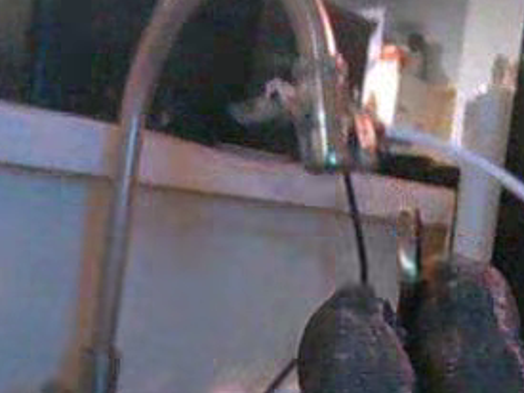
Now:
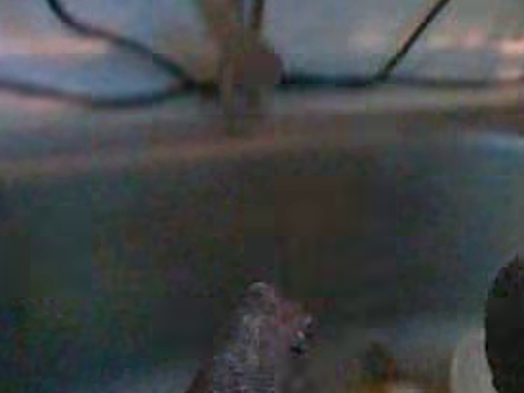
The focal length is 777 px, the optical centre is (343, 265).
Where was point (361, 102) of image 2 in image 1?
out of view
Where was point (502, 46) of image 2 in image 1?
hidden
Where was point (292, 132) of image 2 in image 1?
out of view
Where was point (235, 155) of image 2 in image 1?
out of view
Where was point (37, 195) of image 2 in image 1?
out of view
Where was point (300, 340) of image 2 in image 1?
on the gripper
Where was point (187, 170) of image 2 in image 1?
out of view
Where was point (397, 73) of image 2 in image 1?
out of view
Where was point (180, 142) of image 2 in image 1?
out of view
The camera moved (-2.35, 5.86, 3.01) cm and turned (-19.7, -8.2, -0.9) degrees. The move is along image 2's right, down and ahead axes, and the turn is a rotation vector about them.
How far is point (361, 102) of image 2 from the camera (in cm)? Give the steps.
In image 1: out of view, so can't triangulate
Depth: about 57.0 cm
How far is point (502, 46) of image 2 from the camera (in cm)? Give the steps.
In image 1: hidden, so can't triangulate
Depth: about 69.5 cm
